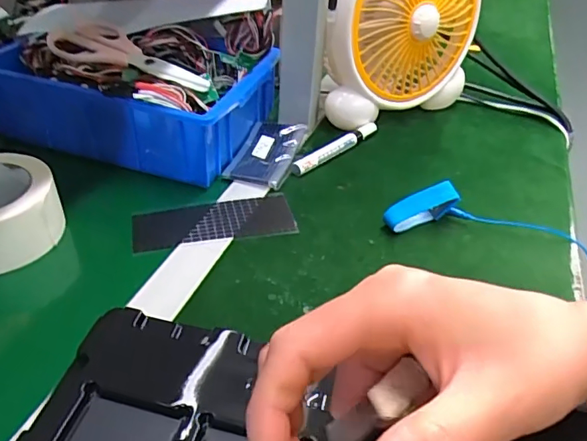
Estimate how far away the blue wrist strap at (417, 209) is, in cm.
47.4
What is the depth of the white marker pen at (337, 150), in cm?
58.0
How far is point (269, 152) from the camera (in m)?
0.545
